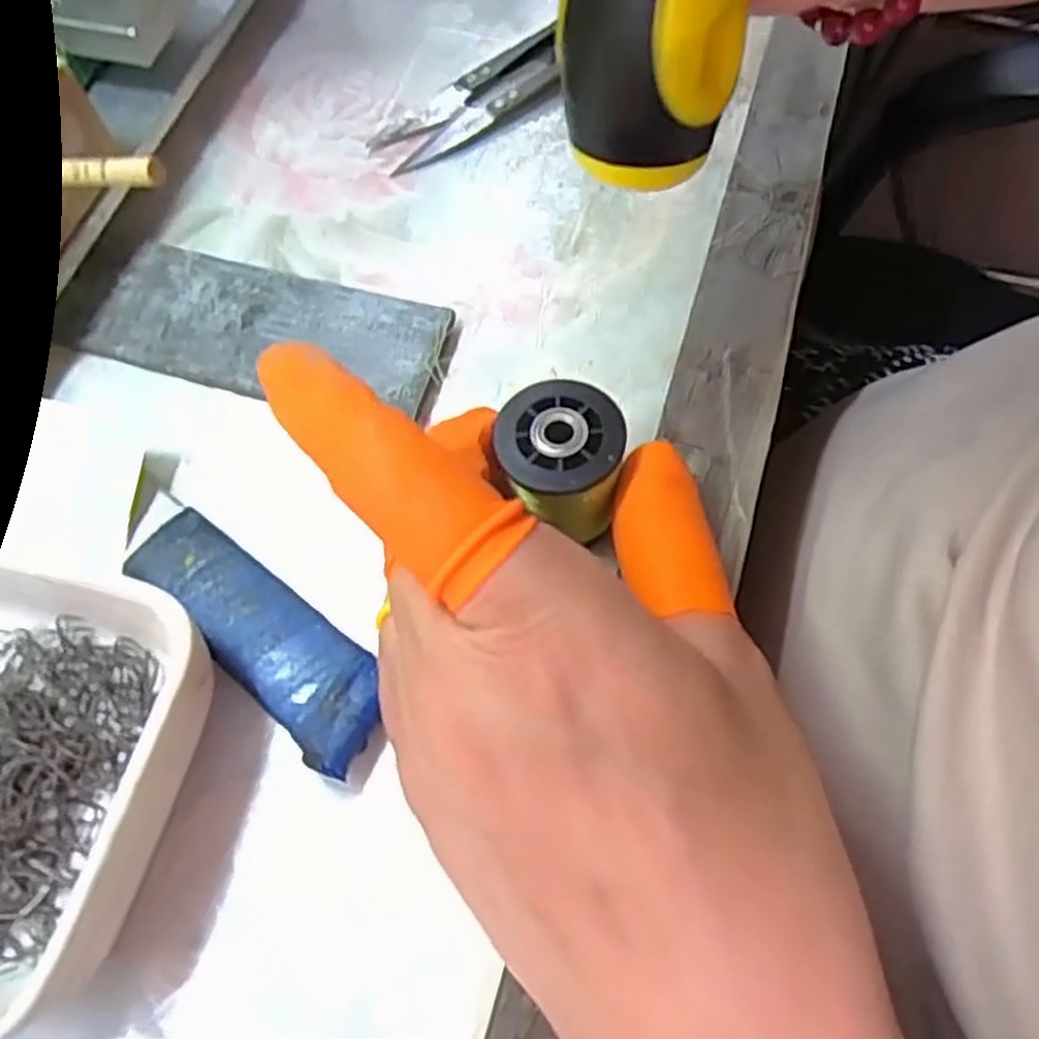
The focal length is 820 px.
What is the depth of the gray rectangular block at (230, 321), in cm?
21.9
